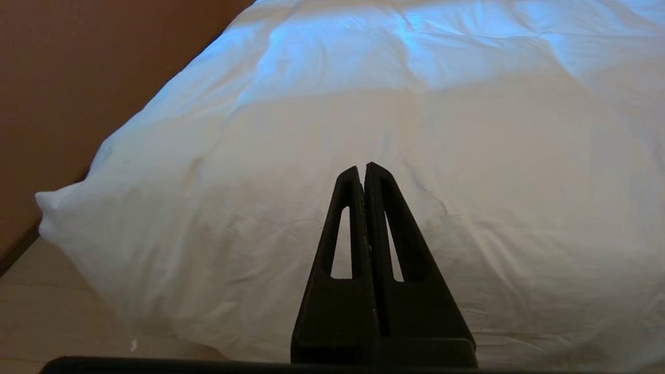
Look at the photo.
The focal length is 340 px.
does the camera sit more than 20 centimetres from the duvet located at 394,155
yes
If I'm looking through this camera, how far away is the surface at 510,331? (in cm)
47.7 centimetres
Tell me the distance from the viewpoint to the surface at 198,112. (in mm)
558 millimetres
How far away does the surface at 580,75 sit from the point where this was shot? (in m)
0.641 metres
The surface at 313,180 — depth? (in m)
0.481 metres
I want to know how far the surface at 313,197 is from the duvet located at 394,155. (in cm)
13.2 centimetres
